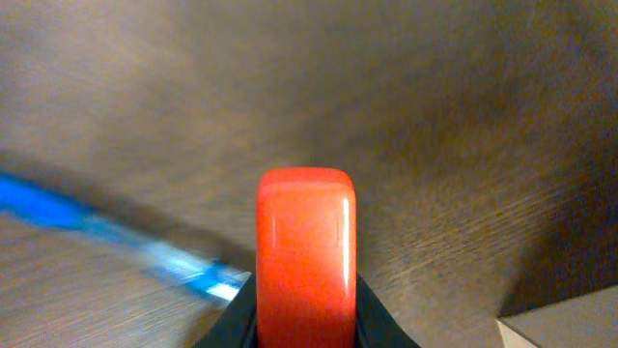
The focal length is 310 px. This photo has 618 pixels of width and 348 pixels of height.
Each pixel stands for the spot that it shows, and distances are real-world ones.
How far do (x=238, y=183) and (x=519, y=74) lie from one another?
0.447 feet

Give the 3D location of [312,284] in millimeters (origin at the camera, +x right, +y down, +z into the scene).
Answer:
(0, 22, 61)

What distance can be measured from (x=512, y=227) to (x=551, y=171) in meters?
0.032

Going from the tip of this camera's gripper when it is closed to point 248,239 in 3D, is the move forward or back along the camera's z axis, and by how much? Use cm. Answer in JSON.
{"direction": "forward", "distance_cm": 4.2}

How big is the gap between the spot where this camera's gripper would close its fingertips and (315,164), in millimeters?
57

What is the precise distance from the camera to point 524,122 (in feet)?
0.463

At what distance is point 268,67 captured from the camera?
13.9cm

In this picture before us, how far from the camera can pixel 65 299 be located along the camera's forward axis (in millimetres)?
134

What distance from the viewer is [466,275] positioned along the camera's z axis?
13.9 centimetres

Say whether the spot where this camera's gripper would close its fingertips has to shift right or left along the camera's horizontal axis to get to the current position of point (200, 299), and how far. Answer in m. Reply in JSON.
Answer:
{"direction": "left", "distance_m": 0.047}

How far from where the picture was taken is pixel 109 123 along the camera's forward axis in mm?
137

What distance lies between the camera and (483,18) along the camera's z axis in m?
0.142

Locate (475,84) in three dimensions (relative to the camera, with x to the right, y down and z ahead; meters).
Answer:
(0.075, -0.041, 0.141)

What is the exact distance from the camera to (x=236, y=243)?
13.7cm

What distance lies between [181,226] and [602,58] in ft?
0.673

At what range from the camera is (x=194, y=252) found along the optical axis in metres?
0.135

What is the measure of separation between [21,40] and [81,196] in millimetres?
73

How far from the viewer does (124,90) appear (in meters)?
0.137

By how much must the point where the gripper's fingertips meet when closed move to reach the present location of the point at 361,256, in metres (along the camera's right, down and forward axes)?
(0.024, 0.002, 0.043)

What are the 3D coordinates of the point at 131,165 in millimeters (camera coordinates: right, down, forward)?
(-78, -4, 136)

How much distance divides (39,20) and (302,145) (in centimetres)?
12.8

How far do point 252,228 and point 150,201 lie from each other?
46mm
